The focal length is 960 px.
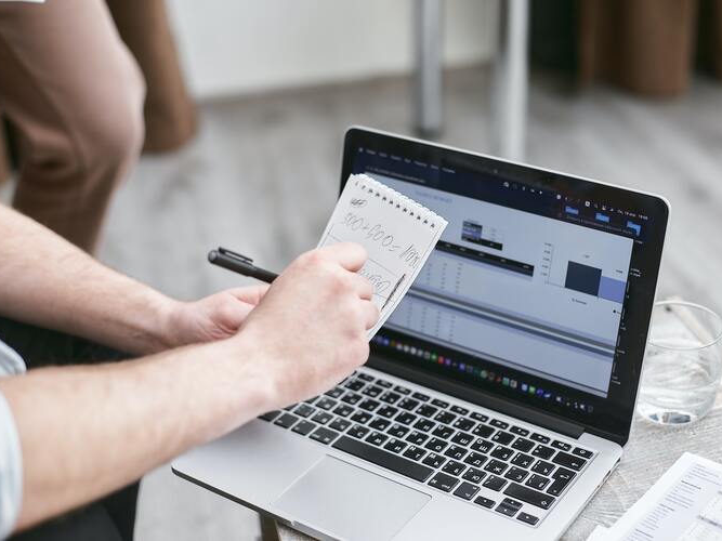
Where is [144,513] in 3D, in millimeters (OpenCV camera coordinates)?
(-324, 364, 1430)

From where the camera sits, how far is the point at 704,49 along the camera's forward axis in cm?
275

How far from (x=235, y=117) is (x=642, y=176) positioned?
1.18m

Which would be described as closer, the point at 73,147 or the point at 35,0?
the point at 35,0

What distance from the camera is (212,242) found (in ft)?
7.13

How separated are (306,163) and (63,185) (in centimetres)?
93

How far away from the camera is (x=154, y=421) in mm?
675

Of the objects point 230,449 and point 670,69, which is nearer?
point 230,449

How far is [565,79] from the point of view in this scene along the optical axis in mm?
2869

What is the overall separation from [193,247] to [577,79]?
4.22 feet

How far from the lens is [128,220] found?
229cm

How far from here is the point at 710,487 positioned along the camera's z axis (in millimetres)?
757

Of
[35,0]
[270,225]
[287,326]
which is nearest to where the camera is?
[287,326]

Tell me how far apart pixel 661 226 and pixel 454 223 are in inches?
7.8

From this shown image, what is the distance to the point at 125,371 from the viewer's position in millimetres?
695

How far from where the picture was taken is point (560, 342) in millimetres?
849

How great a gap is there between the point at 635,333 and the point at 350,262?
25cm

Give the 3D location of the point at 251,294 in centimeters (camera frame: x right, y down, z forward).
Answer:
(-10, 2, 90)

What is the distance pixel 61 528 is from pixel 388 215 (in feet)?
1.18

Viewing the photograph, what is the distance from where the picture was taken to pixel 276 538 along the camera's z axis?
2.75 feet

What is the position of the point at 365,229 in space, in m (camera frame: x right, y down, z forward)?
(0.00, -0.03, 0.81)

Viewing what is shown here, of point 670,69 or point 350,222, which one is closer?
point 350,222

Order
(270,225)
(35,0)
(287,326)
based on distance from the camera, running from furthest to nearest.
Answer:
(270,225) → (35,0) → (287,326)
